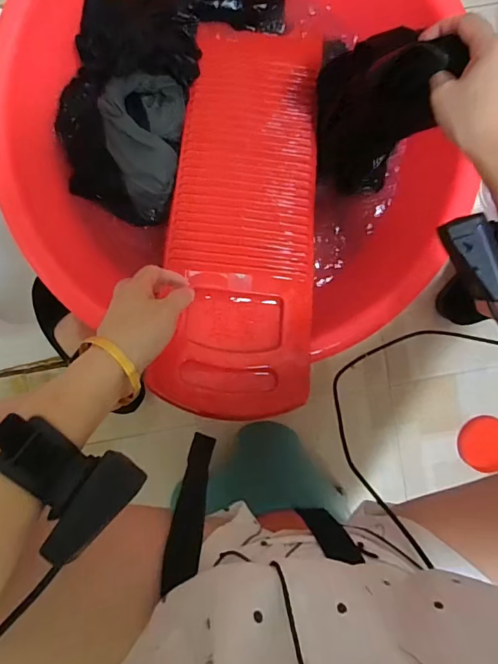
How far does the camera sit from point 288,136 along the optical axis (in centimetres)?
56.9

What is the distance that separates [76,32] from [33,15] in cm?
7.0

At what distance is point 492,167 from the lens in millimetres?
330

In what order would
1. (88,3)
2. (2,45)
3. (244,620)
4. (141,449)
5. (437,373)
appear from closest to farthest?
(244,620) → (2,45) → (88,3) → (141,449) → (437,373)

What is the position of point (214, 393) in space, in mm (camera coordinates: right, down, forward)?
(-42, 65, 513)

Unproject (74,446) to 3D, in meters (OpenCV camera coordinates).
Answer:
(-0.114, 0.070, 0.286)

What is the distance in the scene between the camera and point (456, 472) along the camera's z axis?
0.830m

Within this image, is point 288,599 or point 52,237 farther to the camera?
point 52,237

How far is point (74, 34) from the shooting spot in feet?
1.609

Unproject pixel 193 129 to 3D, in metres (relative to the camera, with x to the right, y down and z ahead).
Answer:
(-0.076, -0.279, 0.552)

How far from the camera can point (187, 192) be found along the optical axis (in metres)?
0.541

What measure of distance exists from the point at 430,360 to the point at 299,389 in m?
0.367

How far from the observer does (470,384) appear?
82.3 cm

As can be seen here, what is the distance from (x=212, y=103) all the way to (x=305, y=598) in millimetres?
556

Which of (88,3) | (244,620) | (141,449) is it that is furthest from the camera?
(141,449)

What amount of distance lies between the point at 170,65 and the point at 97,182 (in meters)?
0.187

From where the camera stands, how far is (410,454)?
0.823 metres

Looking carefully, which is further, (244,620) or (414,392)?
(414,392)

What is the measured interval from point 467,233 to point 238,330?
263 millimetres

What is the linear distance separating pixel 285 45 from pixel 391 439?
671 millimetres

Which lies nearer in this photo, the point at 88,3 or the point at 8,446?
the point at 8,446

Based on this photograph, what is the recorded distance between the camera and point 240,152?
55.9cm

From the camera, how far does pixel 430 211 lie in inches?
24.44
